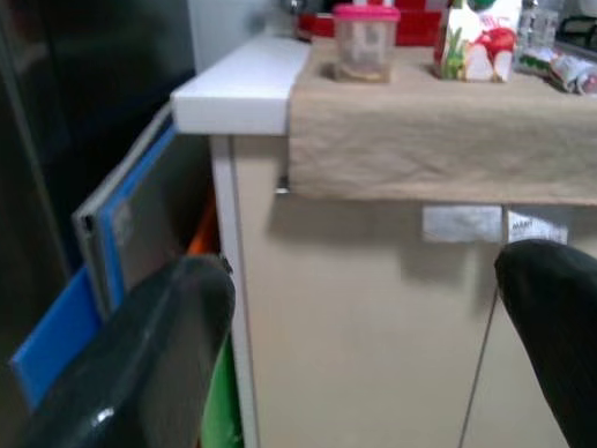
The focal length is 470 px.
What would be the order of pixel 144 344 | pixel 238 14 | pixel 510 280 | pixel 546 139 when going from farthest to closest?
pixel 238 14 > pixel 546 139 > pixel 510 280 > pixel 144 344

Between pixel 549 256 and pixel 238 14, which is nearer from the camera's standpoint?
pixel 549 256

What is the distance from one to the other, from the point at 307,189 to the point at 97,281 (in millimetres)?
195

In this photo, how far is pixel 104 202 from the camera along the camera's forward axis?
1.304 ft

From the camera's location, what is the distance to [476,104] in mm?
394

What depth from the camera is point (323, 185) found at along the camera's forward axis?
41.3 centimetres

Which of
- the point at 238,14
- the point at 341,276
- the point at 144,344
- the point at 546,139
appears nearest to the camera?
the point at 144,344

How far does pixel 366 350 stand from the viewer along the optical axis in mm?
559

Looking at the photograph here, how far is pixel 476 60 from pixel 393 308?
27.8 cm

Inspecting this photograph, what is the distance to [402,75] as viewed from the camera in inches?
18.93

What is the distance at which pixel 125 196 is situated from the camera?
0.409 meters

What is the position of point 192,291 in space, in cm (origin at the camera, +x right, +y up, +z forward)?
(-1.8, -1.1, 8.0)

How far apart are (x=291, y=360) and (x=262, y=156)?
0.869 feet

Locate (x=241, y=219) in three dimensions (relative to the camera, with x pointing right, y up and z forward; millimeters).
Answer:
(-57, 4, 484)

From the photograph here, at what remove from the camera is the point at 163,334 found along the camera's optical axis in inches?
2.72

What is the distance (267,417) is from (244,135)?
391 millimetres

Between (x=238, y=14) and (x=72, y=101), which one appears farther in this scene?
(x=238, y=14)

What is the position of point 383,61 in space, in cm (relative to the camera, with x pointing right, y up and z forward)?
(7.9, 15.0, 42.5)

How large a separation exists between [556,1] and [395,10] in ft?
0.721

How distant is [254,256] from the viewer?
50.3 cm

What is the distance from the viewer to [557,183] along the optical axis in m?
0.405

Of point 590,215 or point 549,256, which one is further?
point 590,215

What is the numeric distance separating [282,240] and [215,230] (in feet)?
0.368
